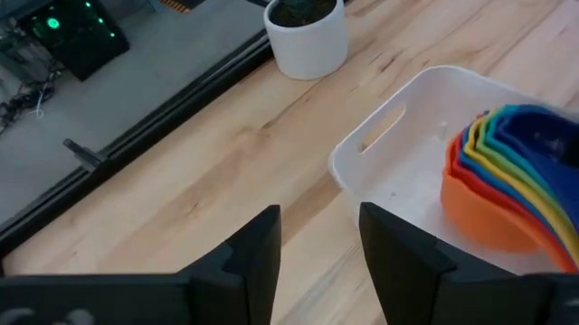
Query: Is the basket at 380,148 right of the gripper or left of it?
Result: Right
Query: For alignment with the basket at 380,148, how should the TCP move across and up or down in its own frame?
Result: Right 2.7 inches / down 0.8 inches
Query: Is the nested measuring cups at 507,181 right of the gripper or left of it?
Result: Right
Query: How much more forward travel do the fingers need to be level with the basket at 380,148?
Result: ~6.3 inches
